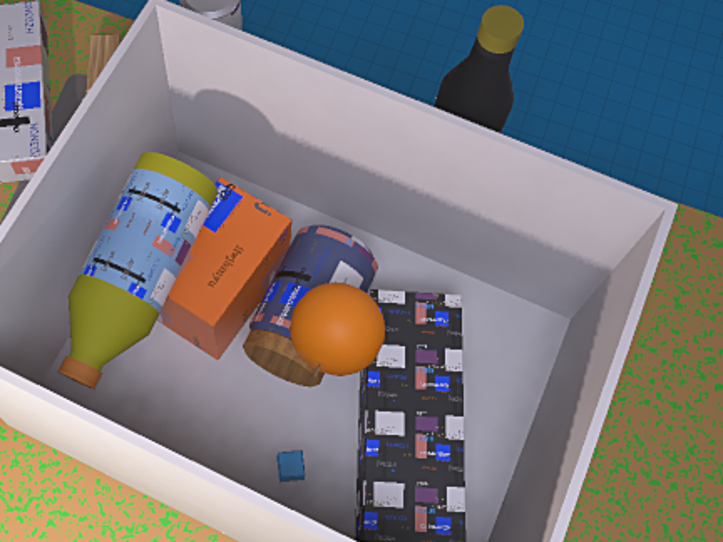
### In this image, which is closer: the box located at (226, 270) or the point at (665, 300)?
box located at (226, 270)

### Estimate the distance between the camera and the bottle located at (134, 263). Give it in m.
0.681

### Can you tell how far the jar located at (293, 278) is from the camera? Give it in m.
0.777

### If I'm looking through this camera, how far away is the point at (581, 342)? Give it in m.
0.760

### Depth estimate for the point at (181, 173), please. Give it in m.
0.702

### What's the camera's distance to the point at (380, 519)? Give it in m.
0.715

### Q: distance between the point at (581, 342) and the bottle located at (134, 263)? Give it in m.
0.345

